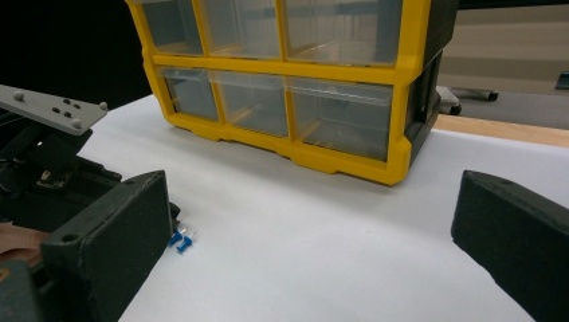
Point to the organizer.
x=289, y=86
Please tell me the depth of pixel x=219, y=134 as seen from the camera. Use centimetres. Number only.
41.9
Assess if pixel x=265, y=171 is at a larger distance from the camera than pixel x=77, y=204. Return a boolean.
true
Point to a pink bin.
no pink bin in view
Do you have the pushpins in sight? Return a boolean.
true
